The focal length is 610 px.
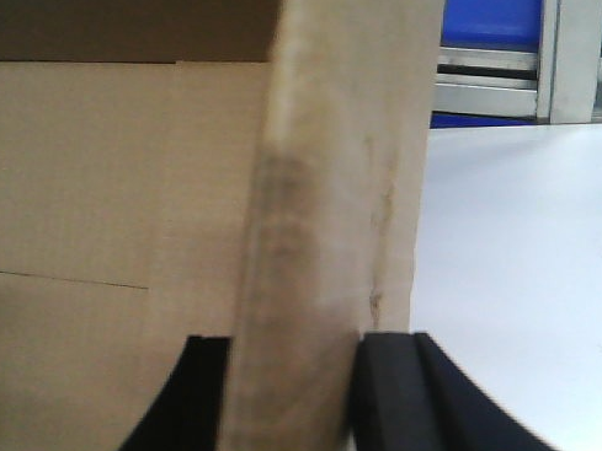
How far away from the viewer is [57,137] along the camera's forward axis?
1.175 ft

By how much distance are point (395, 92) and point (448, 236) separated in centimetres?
50.9

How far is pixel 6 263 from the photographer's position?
0.363 m

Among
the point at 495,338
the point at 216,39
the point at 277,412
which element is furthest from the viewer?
the point at 495,338

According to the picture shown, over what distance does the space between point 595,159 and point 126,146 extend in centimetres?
52.2

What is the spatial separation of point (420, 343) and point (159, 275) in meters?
0.254

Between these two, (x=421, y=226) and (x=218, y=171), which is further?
(x=421, y=226)

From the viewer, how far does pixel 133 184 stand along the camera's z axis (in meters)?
0.340

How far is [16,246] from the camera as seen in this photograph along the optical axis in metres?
0.362

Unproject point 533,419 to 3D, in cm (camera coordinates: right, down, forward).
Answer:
(17.0, 14.2, 46.0)

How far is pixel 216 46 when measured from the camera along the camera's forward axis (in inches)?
12.49

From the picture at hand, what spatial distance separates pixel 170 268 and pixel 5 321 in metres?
0.105

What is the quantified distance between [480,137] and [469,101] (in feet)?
0.160

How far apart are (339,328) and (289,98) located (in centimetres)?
3.7

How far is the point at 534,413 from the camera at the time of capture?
1.527 ft

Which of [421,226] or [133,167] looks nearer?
[133,167]

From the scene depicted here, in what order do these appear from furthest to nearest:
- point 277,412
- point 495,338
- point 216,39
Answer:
point 495,338
point 216,39
point 277,412

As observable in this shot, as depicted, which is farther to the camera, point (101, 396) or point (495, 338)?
point (495, 338)

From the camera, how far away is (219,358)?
10.0 centimetres

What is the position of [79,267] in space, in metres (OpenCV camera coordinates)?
(-0.124, 0.023, 0.349)

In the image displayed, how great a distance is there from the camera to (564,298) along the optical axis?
21.11 inches

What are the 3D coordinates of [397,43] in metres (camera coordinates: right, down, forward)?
(0.019, -0.036, 0.122)

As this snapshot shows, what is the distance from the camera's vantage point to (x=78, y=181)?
1.152ft
